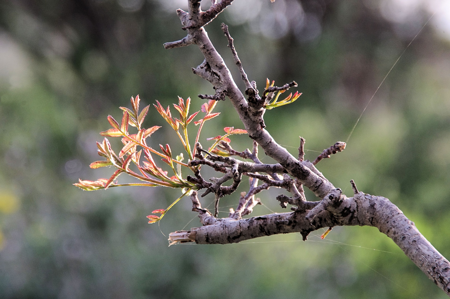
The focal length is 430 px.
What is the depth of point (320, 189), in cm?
22.1
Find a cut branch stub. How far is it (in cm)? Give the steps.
Location: (331, 151)
Edge pixels: (312, 162), (345, 142)
Size in pixels = √((345 - 312)² + (162 - 142)²) = 39 px
True size ≈ 2.1 cm
Distance = focal length × true size / size in pixels = 430 × 2.1 / 39 = 23.2 cm
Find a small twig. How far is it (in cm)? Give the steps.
Location: (236, 56)
Edge pixels: (222, 23), (249, 88)
Size in pixels = √((249 - 222)² + (88 - 23)²) = 70 px
True size ≈ 3.1 cm
Distance = focal length × true size / size in pixels = 430 × 3.1 / 70 = 19.0 cm
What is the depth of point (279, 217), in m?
0.211
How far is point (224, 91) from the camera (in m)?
0.199
